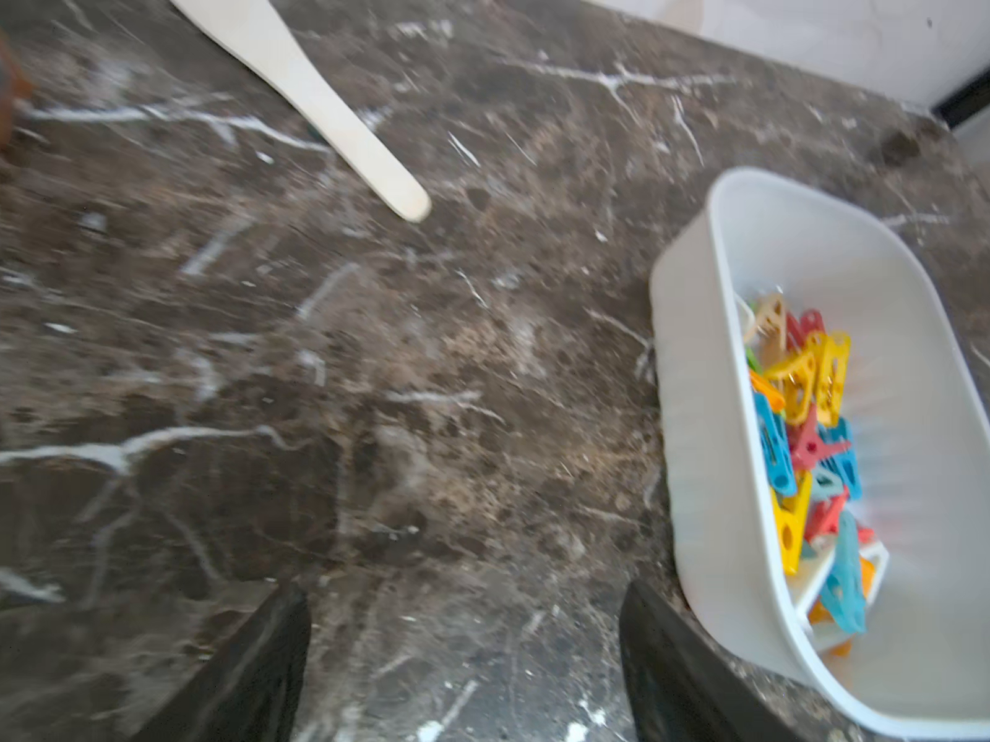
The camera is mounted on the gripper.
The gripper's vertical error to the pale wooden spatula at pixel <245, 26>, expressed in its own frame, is 5.8 inches up.
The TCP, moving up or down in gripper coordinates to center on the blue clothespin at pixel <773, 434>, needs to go 1.6 inches down.
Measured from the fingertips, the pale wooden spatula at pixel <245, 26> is 12.3 inches away.
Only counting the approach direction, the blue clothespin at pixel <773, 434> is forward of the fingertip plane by 4.7 inches.
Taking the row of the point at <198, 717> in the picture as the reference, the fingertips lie above it.
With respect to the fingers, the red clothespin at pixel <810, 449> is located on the right.
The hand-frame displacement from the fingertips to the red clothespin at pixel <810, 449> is 7.8 inches right, 2.2 inches down and 5.0 inches forward.
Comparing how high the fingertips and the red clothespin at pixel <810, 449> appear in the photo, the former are lower.
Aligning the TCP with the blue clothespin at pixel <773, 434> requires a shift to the right.
